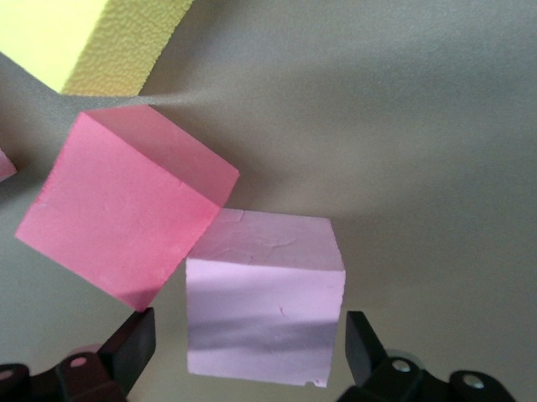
<question>Would it be wrong to say the yellow block located at (x=90, y=48) is in the right half of the picture?</question>
<answer>yes</answer>
<question>In pixel coordinates where y counts downward from the top row, which of the yellow block located at (x=90, y=48) or the pink block located at (x=135, y=188) has the smaller y value?</question>
<answer>the yellow block</answer>
